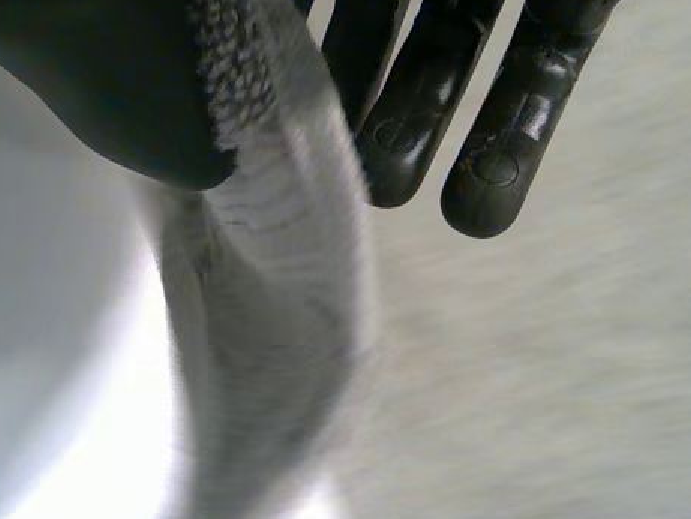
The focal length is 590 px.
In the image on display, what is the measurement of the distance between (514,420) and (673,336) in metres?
0.169

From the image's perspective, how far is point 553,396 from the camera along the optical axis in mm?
611

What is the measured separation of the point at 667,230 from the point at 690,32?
17.7 centimetres

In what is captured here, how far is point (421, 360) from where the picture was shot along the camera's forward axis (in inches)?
24.80

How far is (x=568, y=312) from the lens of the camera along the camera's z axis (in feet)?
1.951

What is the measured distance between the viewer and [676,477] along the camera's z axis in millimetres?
601

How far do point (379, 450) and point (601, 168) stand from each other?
0.365 metres

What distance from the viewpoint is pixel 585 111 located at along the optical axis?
0.561m

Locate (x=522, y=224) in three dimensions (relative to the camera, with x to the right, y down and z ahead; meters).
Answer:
(0.171, -0.035, 0.588)

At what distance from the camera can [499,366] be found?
616 millimetres

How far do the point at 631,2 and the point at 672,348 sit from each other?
12.65 inches

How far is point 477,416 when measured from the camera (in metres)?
0.628

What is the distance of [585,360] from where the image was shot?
600mm

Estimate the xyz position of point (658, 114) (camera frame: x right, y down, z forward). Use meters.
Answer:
(0.283, -0.132, 0.548)

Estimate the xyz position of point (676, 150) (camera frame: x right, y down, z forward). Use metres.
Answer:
(0.299, -0.099, 0.551)

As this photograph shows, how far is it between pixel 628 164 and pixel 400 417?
337 mm

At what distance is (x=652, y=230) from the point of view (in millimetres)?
567

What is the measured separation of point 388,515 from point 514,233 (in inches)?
13.07
